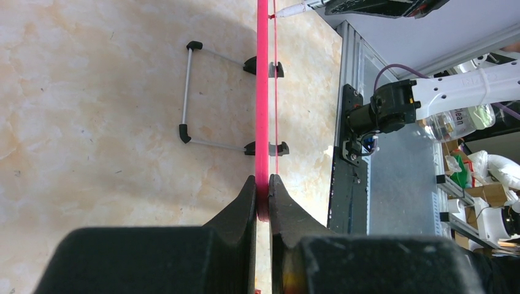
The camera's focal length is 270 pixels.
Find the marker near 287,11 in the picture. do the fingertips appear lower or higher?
Lower.
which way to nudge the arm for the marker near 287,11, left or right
Right.
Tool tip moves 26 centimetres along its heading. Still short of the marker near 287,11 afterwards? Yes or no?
No.
